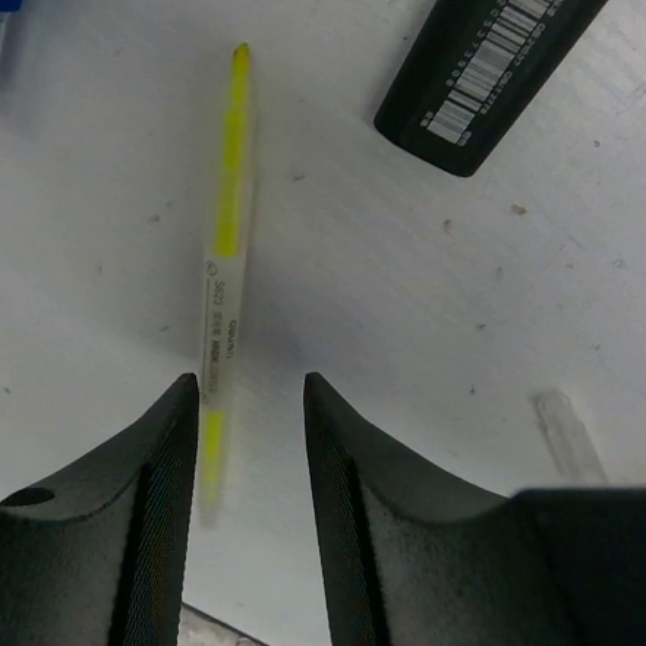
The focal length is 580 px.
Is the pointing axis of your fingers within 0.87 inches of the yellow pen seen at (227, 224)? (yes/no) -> no
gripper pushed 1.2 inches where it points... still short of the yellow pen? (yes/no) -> no
